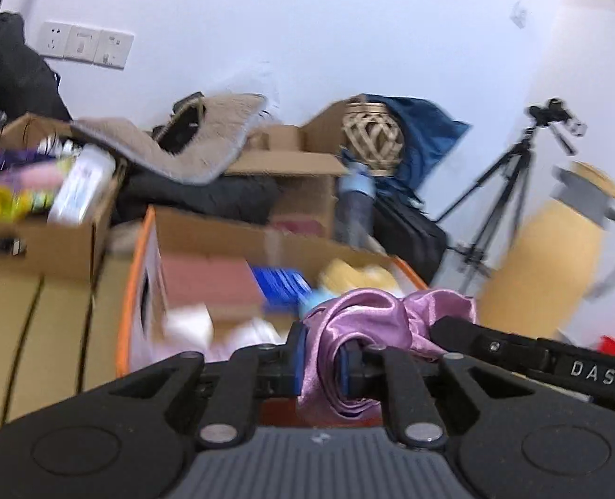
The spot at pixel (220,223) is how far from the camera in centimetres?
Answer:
38.0
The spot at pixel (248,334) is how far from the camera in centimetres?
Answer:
28.7
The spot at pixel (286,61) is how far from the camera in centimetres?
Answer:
82.0
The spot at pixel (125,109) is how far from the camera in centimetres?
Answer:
74.0
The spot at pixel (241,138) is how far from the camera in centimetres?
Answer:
53.5
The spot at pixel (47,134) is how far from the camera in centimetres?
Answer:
43.9
